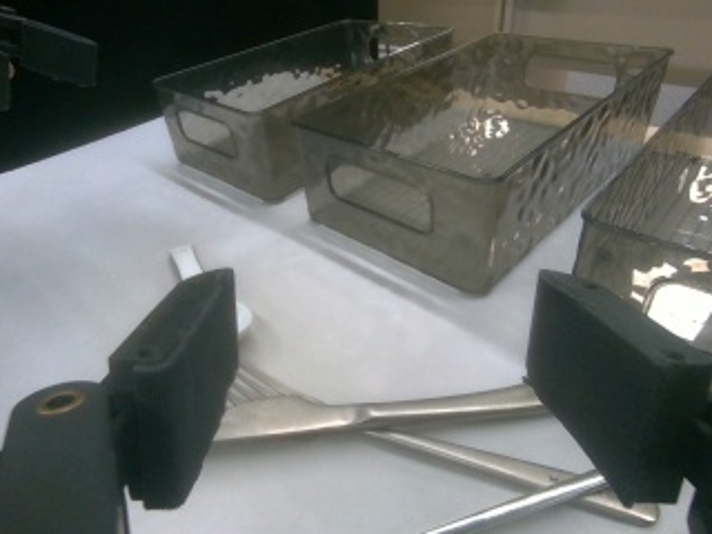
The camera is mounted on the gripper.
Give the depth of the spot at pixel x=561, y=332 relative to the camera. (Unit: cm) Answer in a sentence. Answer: The depth is 8.7 centimeters.
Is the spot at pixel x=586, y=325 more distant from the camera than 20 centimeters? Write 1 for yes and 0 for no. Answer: 0
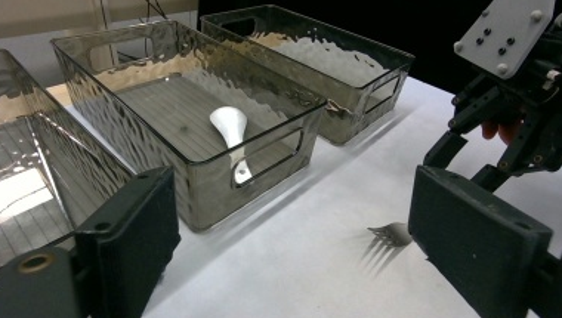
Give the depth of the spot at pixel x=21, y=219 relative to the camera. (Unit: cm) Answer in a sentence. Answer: The depth is 24.1 centimeters.
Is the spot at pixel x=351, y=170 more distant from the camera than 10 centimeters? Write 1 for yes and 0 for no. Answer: 1
